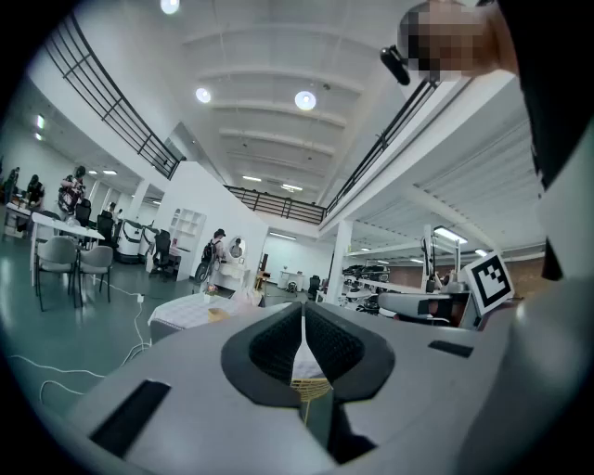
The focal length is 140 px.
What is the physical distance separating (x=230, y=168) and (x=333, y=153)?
6.058 metres

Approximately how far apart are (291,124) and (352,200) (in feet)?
15.072

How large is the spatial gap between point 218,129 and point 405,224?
848.4 centimetres

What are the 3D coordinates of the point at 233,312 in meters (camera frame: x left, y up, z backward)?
(0.490, -0.570, -0.915)

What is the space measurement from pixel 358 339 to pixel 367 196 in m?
2.414

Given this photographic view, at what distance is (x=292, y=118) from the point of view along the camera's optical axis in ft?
14.840

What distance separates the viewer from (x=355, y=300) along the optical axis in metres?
2.106

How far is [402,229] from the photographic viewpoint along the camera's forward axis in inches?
133.18

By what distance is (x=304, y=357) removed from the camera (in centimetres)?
59.9

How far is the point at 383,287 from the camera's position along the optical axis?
4.661ft

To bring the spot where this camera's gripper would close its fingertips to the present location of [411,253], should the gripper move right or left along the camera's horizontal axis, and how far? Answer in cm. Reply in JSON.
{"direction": "right", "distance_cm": 140.2}

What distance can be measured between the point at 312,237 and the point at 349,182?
2527 mm

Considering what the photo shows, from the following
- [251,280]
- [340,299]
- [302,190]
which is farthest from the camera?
[302,190]

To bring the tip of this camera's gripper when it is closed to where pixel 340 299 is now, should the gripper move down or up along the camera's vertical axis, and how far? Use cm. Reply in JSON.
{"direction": "down", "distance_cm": 112.1}

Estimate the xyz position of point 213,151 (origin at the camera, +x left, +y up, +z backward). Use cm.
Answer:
(420.5, 417.1, -568.6)

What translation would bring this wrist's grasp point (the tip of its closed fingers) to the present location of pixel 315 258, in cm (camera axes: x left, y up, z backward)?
(-69.4, -93.8, -598.7)

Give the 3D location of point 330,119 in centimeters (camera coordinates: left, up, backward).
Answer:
(-115.4, 426.2, -417.3)

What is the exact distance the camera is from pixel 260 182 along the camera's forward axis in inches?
338.12

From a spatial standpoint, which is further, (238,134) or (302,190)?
(302,190)

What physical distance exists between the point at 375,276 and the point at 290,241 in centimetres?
454.7

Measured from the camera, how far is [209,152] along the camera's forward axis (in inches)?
212.42

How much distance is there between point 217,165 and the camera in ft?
20.862

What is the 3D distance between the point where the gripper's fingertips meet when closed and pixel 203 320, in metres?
0.904

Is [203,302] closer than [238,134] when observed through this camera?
Yes

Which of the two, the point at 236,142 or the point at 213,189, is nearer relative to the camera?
the point at 213,189

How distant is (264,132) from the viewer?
5397 millimetres

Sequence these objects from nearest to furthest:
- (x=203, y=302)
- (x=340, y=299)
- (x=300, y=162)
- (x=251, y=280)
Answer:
(x=203, y=302), (x=340, y=299), (x=251, y=280), (x=300, y=162)
